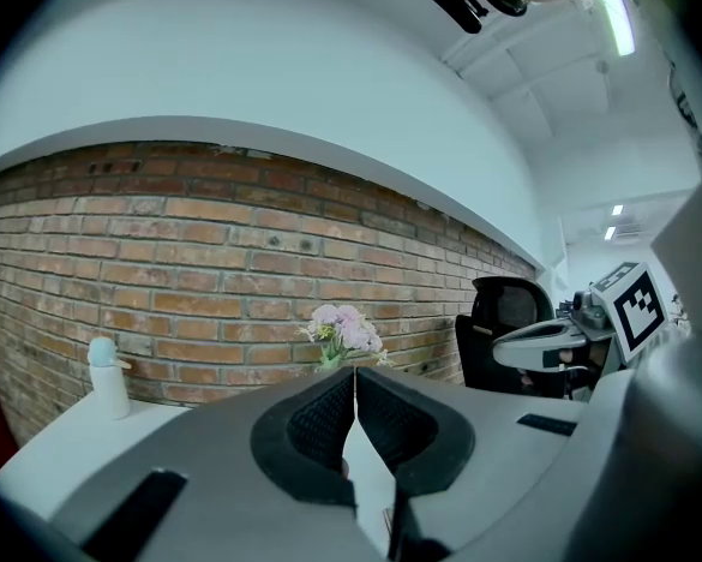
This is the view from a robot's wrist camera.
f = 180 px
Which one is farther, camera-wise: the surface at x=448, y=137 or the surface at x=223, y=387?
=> surface at x=448, y=137
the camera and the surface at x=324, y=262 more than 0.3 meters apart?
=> Yes.
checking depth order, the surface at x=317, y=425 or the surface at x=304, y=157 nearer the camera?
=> surface at x=317, y=425
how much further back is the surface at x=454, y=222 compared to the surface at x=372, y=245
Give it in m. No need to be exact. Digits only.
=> 0.21
